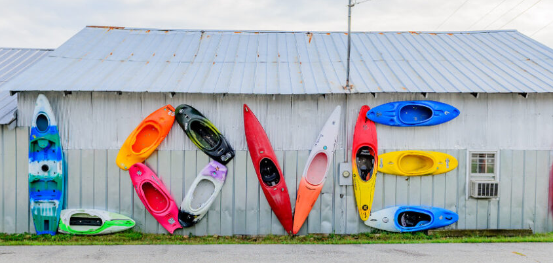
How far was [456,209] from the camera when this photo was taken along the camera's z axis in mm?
10458

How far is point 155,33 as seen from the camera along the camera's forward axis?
551 inches

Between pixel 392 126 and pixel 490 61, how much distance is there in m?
3.76

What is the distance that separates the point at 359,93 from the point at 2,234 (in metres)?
8.14

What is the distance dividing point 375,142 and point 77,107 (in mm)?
6449

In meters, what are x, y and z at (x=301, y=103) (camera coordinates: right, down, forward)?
(0.55, -0.61, 10.48)

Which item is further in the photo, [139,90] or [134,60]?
[134,60]

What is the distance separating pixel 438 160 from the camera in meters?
10.4

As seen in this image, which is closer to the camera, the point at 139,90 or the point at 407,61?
the point at 139,90

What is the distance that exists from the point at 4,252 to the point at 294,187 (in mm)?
5609

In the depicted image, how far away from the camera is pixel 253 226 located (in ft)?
34.2

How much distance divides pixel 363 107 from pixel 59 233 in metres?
7.04

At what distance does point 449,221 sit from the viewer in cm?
1038

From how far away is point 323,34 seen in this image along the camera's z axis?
14.3 m

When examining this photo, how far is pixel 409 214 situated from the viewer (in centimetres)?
1046

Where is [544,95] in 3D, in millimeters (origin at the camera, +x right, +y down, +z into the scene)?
(5940, -799, 10433)

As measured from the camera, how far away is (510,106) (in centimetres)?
1045

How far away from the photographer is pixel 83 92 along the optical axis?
1045 cm

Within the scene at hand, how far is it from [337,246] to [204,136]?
366cm

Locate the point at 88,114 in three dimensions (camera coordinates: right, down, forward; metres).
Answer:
(-4.01, -0.36, 10.47)
